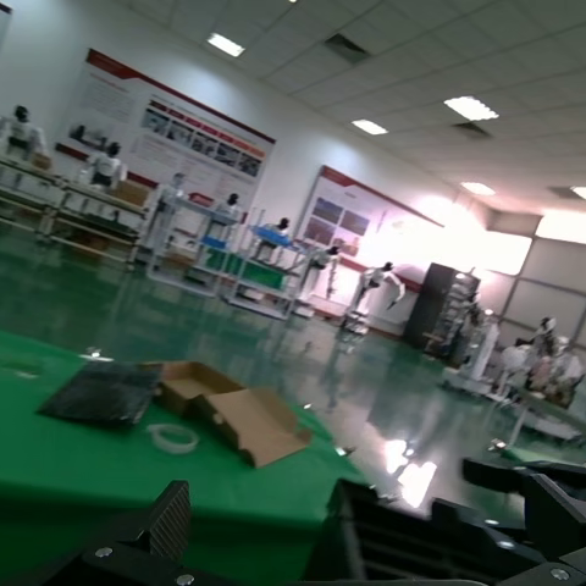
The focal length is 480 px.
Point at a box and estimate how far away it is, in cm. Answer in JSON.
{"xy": [259, 424], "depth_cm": 114.3}
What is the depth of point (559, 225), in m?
9.156
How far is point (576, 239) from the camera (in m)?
8.859
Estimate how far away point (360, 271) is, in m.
9.149
